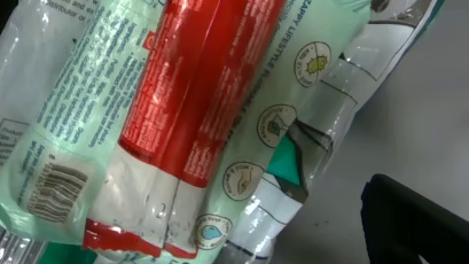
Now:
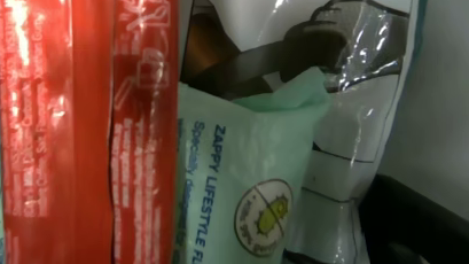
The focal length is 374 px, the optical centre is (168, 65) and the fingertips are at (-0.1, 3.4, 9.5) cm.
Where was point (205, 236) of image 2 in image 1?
[274, 62]
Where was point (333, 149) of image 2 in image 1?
[355, 61]
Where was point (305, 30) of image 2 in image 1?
out of view
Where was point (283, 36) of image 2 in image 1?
out of view
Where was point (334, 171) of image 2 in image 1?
[351, 75]
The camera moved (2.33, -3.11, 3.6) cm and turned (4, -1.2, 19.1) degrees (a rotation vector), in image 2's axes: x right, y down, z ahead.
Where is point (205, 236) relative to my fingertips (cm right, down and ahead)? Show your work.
Same point in image 1: (274, 62)
Lens distortion: small
Without the rotation = (274, 62) rotated by (-4, 1.2, -19.1) degrees = (280, 52)
Disparity in y = 52 - 236 = -184 px
Pixels from centre = 52 - 65 = -13 px
Depth = (focal length * move down - pixels from centre * move ahead) / disparity = (374 * (-3.11) - (-13) * 3.6) / (-184) = (-1163.14 - (-46.8)) / (-184) = -1116.34 / (-184) = 6.1 cm
Right of the camera = (x - centre x) * depth / focal length = (205 - 168) * 6.1 / 374 = 0.6 cm
Down from the camera = (y - centre y) * depth / focal length = (236 - 65) * 6.1 / 374 = 2.8 cm
Offset = (right, down, depth) - fingertips = (0.6, 2.8, 6.1) - (-0.1, 3.4, 9.5) = (0.7, -0.6, -3.4) cm
Between the fingers? no
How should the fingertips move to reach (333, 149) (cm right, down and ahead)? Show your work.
Same point in image 1: (355, 61)
Lens distortion: small
Without the rotation = (355, 61) rotated by (-4, 1.2, -19.1) degrees = (357, 24)
Disparity in y = 24 - 149 = -125 px
Pixels from centre = 24 - 65 = -41 px
Depth = (focal length * move down - pixels from centre * move ahead) / disparity = (374 * (-3.11) - (-41) * 3.6) / (-125) = (-1163.14 - (-147.6)) / (-125) = -1015.54 / (-125) = 8.1 cm
Right of the camera = (x - centre x) * depth / focal length = (333 - 168) * 8.1 / 374 = 3.6 cm
Down from the camera = (y - centre y) * depth / focal length = (149 - 65) * 8.1 / 374 = 1.8 cm
Offset = (right, down, depth) - fingertips = (3.6, 1.8, 8.1) - (-0.1, 3.4, 9.5) = (3.7, -1.6, -1.4) cm
Between the fingers? no
